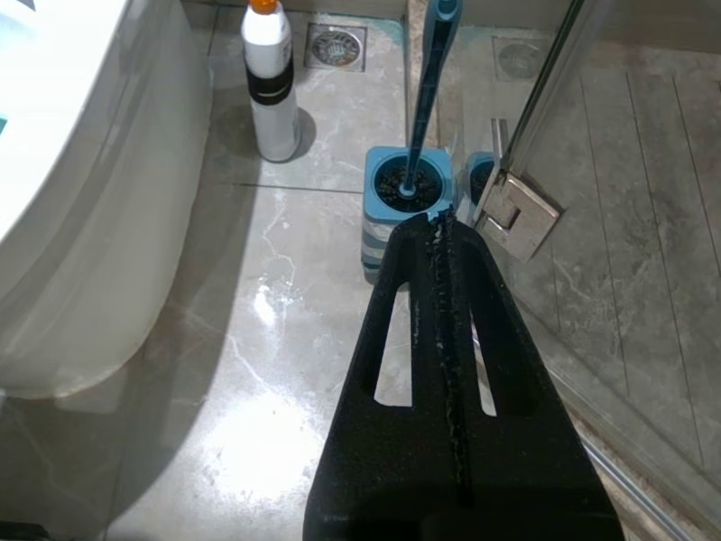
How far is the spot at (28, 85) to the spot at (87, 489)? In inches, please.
18.4
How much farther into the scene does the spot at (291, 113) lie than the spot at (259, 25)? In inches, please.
4.8
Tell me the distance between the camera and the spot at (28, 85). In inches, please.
15.4
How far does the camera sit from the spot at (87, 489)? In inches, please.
26.0
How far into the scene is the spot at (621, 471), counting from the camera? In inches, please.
25.6
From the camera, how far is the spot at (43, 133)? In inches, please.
14.8
